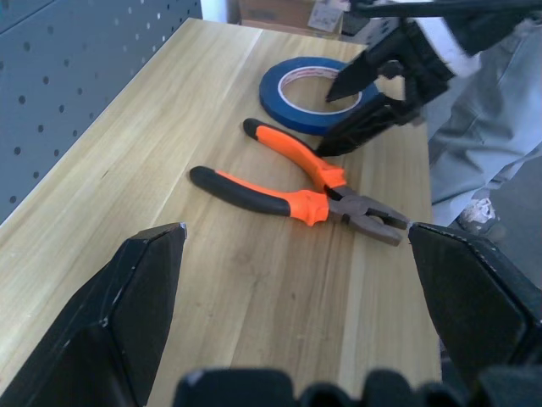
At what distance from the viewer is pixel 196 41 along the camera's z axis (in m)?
0.39

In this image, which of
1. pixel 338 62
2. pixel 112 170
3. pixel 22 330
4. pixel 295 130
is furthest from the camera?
pixel 338 62

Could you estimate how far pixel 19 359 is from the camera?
0.18 metres

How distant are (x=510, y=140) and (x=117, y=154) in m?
0.64

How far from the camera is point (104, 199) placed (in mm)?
243

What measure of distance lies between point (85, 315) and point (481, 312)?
0.08 metres

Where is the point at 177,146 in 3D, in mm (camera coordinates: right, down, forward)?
(-76, -50, 280)

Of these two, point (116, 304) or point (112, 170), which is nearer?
point (116, 304)

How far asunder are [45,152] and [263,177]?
16.6 centimetres

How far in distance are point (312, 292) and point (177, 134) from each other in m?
0.18

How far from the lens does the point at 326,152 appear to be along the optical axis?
0.27 m

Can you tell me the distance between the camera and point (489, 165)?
64.9cm

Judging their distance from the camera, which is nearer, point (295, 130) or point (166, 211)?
point (166, 211)

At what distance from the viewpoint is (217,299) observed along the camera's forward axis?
201mm

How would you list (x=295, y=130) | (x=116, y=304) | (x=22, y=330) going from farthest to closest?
1. (x=295, y=130)
2. (x=22, y=330)
3. (x=116, y=304)

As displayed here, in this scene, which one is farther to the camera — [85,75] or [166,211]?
[85,75]

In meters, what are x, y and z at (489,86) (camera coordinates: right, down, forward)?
(0.385, -0.207, 0.574)

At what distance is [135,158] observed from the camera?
26.9 centimetres

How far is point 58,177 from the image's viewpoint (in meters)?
0.25

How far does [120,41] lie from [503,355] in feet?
1.16

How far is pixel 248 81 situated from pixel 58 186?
7.86 inches

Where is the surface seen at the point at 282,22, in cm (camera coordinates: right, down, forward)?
(3.5, -47.2, 85.5)

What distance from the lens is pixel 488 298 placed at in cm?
6.8
